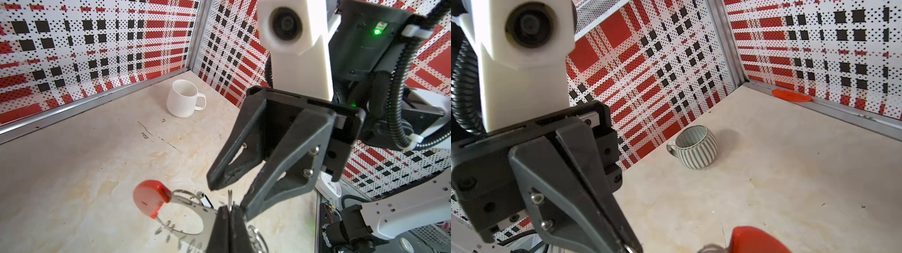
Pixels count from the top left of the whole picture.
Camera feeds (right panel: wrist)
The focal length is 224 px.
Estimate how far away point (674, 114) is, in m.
0.79
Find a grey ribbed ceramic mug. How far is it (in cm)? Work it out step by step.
Pixel: (696, 147)
Edges: (681, 132), (710, 164)
Size in pixels = sqrt((710 - 681)^2 + (164 - 132)^2) = 43 px
True size: about 10.8 cm
Distance = focal length * true size / size in pixels = 224 * 10.8 / 43 = 56.3 cm
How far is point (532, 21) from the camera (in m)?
0.09
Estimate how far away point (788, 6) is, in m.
0.48
